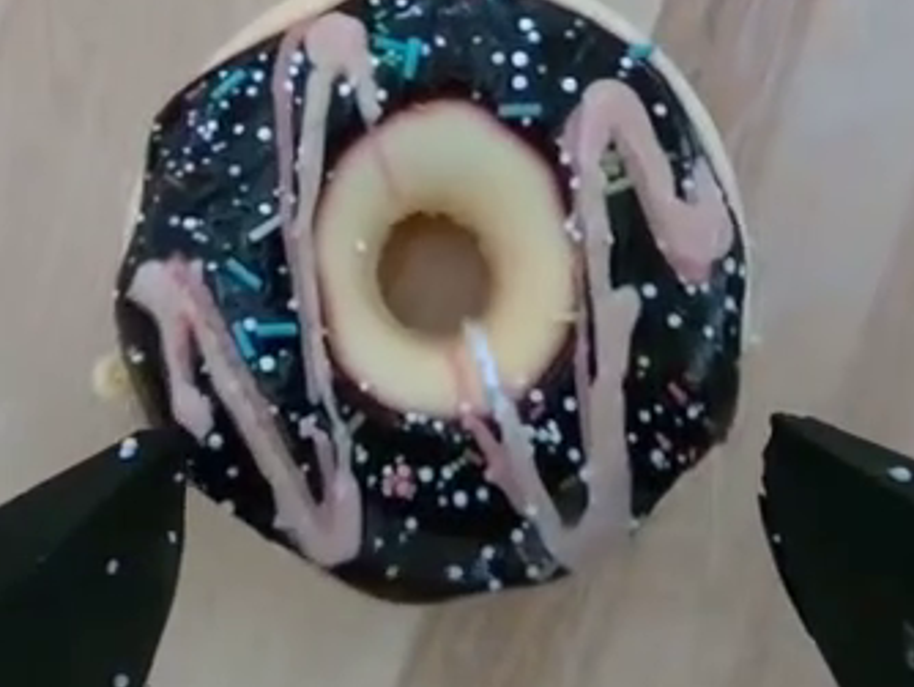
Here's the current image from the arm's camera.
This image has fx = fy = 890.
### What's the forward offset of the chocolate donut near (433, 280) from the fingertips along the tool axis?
Approximately 0.6 cm

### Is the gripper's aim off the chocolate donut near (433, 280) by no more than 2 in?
Yes

